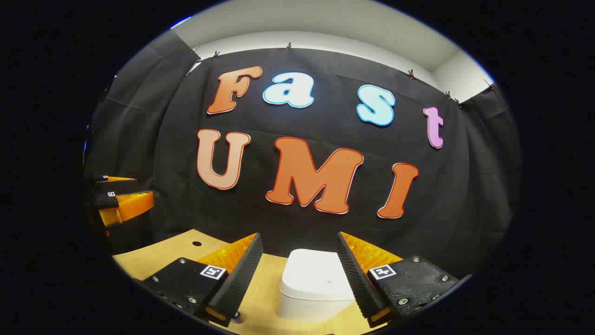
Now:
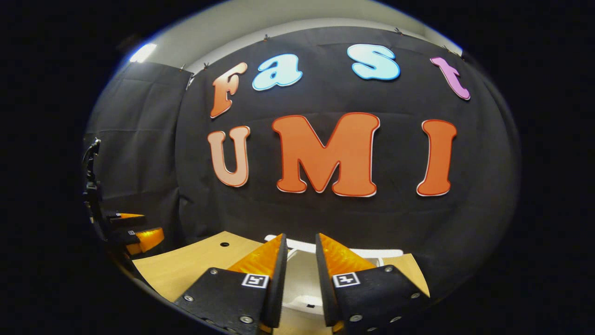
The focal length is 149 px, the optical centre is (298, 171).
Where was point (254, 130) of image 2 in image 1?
[253, 140]
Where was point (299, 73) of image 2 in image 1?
[311, 99]
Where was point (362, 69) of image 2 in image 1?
[364, 111]
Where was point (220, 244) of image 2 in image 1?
[192, 242]
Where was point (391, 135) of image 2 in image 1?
[368, 171]
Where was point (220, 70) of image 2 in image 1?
[231, 65]
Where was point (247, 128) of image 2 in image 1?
[248, 137]
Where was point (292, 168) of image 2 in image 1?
[284, 183]
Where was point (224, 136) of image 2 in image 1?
[219, 136]
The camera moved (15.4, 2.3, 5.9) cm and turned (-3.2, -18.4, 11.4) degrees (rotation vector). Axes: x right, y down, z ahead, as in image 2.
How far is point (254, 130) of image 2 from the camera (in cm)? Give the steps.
Same point in image 1: (253, 140)
Lens distortion: too large to triangulate
Depth by eye ≈ 55.0 cm
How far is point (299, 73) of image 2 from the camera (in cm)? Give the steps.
Same point in image 1: (311, 99)
Lens distortion: too large to triangulate
Depth by eye ≈ 47.3 cm
